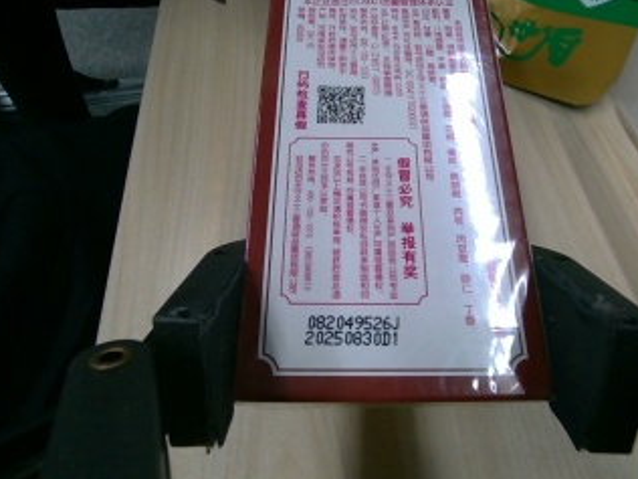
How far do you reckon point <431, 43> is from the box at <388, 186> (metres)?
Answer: My estimate is 0.036 m.
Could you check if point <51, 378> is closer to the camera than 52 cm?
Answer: yes
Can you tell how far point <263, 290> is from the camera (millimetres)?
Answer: I'd estimate 77 mm.
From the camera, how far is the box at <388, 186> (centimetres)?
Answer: 8.2 cm from the camera.
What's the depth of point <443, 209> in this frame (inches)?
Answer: The camera is 3.2 in from point <443, 209>.
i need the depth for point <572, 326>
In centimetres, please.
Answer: About 6.9 cm from the camera.
